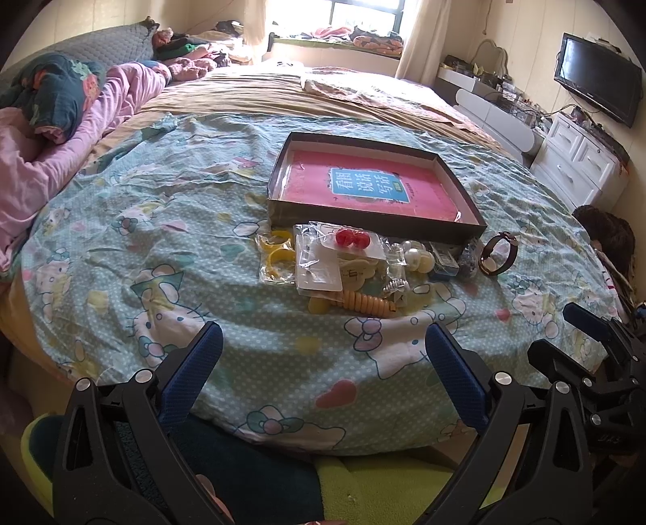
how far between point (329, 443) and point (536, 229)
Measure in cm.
Around 55.4 centimetres.

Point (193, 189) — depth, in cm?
About 33.5 centimetres.

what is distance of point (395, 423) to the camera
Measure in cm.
That's 18.5 centimetres.

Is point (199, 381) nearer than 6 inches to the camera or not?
yes

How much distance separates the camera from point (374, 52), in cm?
It's about 203.9 centimetres away.

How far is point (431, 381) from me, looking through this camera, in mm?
Around 194 millimetres.

